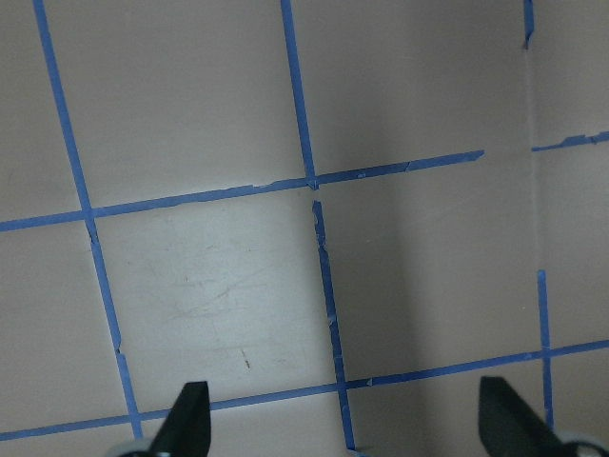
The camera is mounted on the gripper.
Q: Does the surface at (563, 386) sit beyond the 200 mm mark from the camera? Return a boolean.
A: True
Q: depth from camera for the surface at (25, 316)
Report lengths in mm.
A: 477 mm
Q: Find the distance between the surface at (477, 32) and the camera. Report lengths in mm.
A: 441 mm
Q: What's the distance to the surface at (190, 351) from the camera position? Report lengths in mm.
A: 493 mm
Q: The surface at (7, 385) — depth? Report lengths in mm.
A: 490 mm
